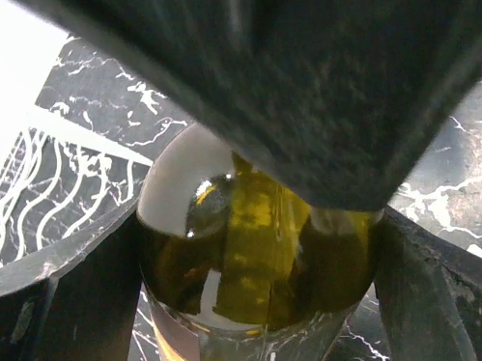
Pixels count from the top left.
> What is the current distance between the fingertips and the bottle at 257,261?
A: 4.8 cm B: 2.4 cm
A
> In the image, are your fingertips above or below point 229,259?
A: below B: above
B
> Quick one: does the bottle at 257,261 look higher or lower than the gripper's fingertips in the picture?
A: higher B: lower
B
